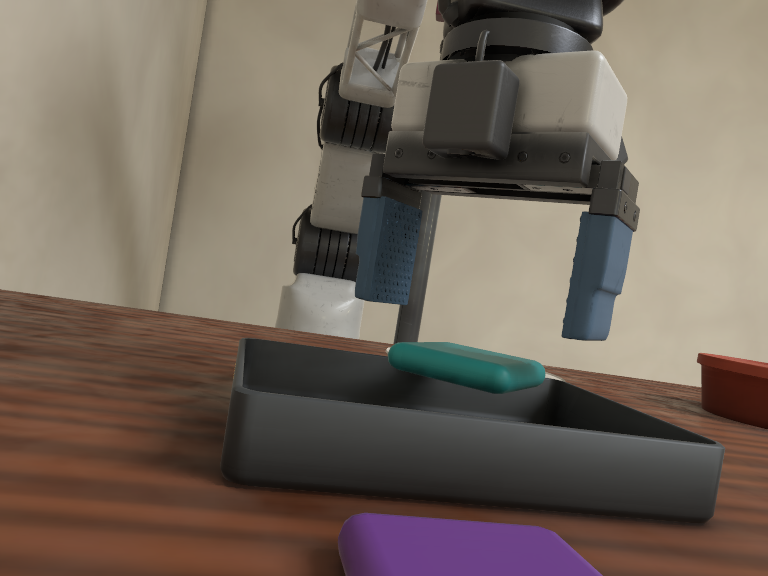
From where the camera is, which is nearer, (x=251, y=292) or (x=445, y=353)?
(x=445, y=353)

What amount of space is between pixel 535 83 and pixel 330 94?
2.795 feet

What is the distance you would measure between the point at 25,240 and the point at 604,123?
2.374 feet

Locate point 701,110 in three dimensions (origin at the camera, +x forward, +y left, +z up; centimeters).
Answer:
(240.7, -124.7, 69.7)

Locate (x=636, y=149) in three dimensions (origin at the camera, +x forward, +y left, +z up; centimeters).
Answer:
(235.5, -97.0, 53.2)

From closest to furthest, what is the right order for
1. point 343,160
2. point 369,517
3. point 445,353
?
1. point 369,517
2. point 445,353
3. point 343,160

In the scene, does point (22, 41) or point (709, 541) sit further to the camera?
point (22, 41)

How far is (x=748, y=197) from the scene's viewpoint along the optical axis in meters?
2.471

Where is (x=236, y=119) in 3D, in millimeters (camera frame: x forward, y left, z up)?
(2038, 491, 560)

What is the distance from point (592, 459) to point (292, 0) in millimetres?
2146

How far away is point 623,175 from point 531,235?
6.861 ft

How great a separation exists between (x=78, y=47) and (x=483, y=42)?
2.508 ft

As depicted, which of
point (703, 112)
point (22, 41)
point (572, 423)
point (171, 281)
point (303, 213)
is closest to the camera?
point (572, 423)

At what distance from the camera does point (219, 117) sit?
6.648 ft

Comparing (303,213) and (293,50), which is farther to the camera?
(293,50)

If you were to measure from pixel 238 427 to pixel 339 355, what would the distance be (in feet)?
0.442

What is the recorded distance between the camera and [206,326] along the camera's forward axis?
574 mm

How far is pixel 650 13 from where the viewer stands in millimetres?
2340

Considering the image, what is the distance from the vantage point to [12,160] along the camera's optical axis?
2.206ft

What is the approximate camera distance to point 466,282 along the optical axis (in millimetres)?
2235

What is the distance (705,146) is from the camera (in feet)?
7.934

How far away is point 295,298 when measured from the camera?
1281 mm

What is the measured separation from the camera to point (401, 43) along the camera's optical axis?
1.037m
